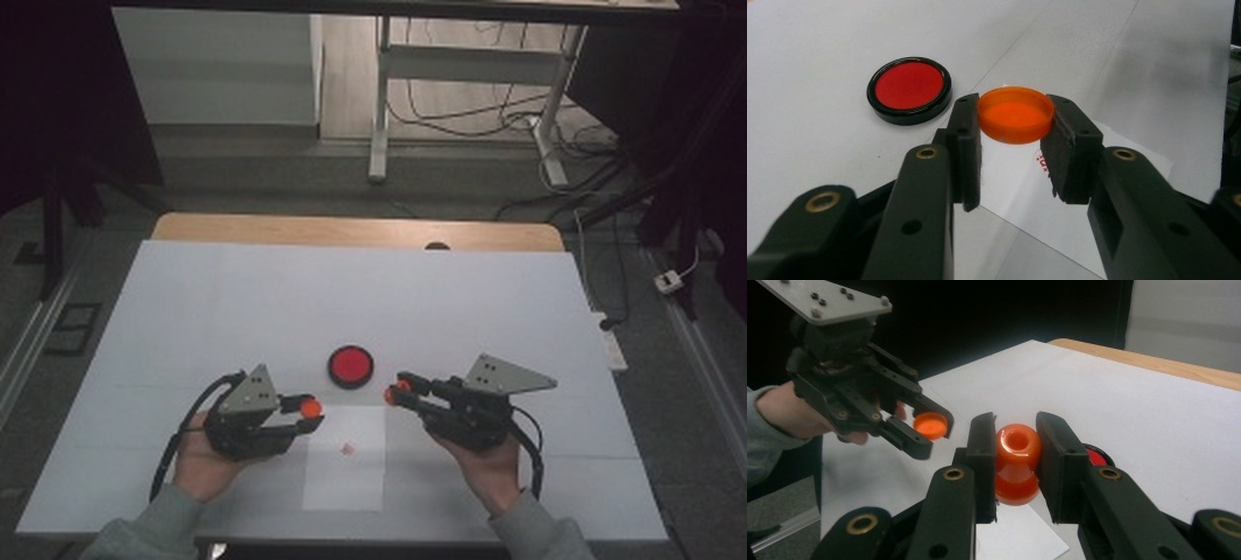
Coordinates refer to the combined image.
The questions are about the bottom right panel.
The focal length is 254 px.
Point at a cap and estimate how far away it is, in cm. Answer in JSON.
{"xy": [929, 424], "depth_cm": 20.2}
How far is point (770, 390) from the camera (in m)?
0.235
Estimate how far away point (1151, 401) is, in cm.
34.1
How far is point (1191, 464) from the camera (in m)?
0.242
